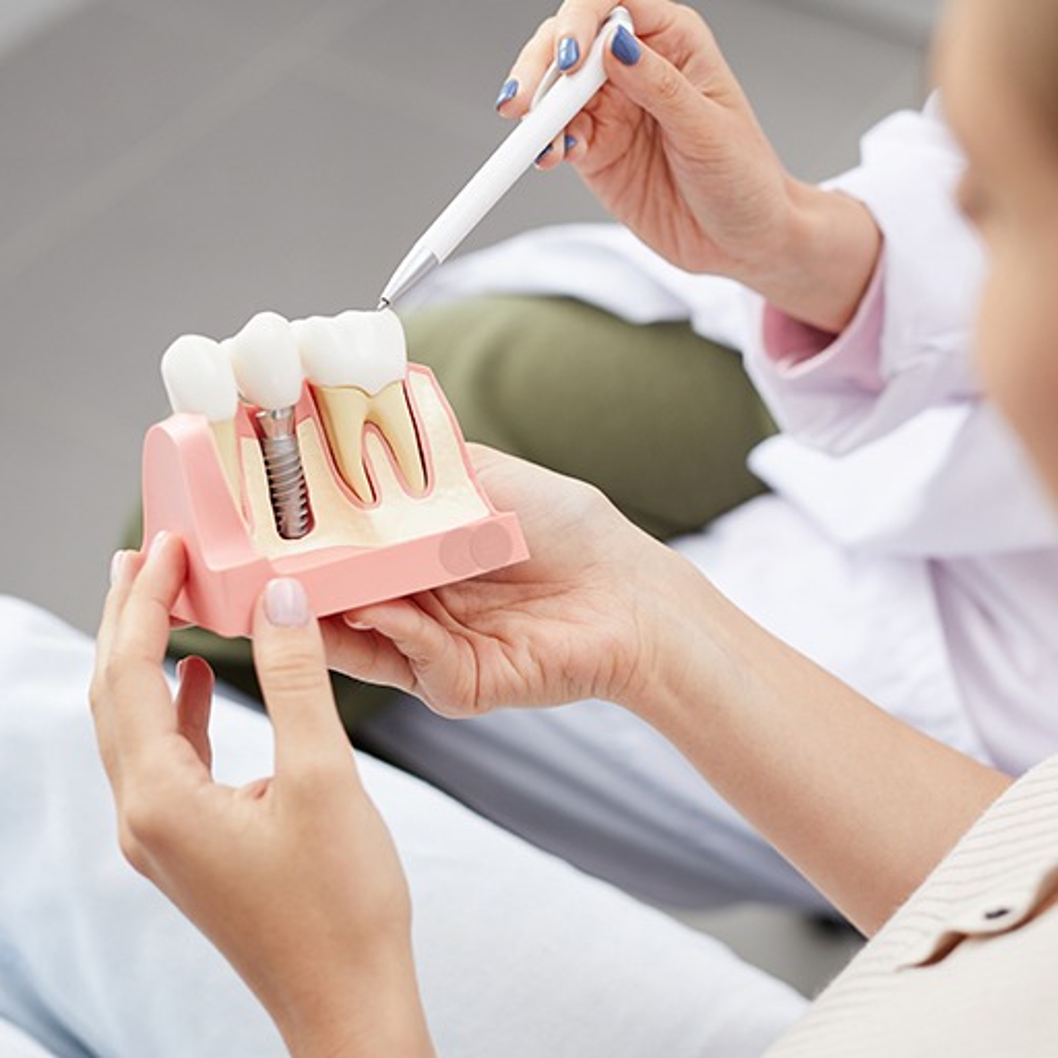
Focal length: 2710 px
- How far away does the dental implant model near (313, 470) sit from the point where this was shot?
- around 27.8 inches
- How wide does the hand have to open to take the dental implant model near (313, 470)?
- around 3.9 inches
